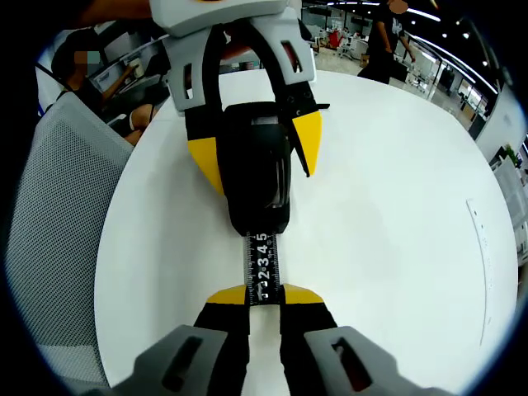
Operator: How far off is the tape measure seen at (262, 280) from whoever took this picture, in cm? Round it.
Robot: 11 cm
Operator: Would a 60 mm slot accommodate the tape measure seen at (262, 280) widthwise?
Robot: Yes
